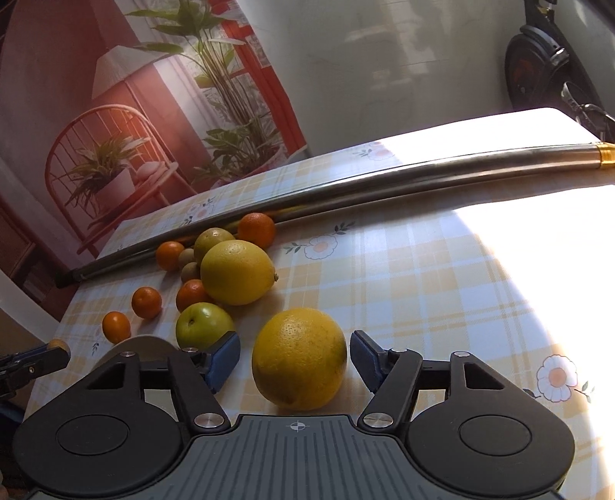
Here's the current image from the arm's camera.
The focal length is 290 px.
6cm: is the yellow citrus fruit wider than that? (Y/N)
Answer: N
